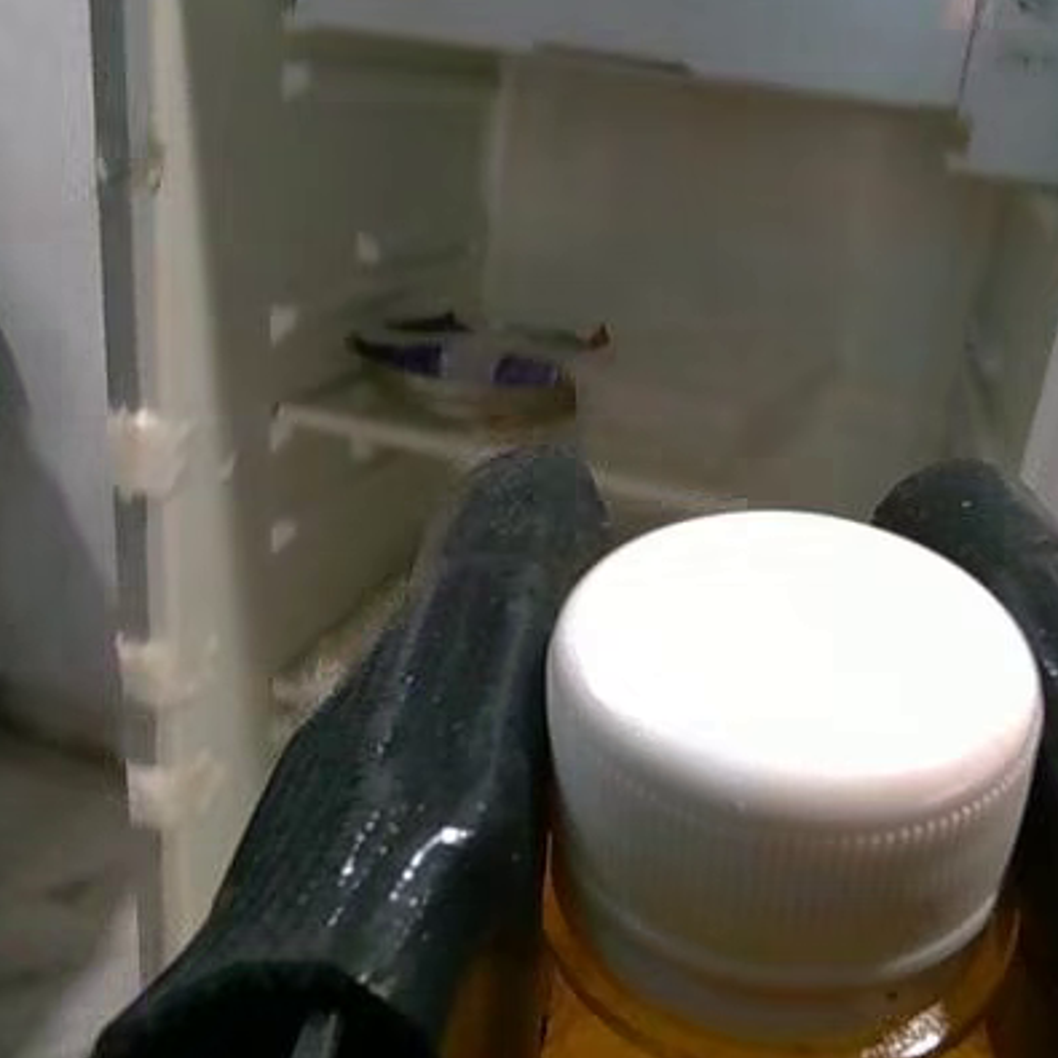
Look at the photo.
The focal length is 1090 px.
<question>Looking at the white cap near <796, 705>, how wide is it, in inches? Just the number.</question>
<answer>1.0</answer>
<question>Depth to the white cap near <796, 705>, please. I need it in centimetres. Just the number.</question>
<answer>6.0</answer>
